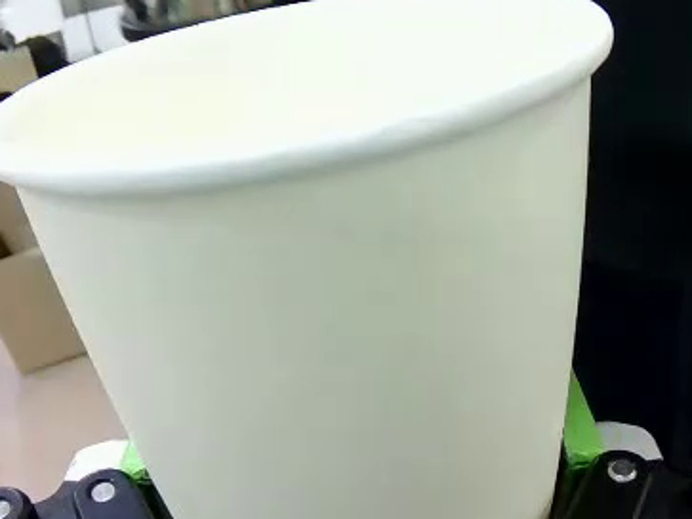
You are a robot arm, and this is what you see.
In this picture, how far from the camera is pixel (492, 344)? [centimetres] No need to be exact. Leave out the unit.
8
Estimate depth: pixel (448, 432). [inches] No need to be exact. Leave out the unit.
3
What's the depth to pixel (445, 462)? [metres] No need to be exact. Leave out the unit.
0.08
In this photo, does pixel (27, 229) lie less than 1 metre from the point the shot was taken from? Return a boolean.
true
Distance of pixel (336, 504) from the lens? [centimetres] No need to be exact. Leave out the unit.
8
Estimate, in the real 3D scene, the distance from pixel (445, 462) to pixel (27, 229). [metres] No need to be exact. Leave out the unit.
0.54
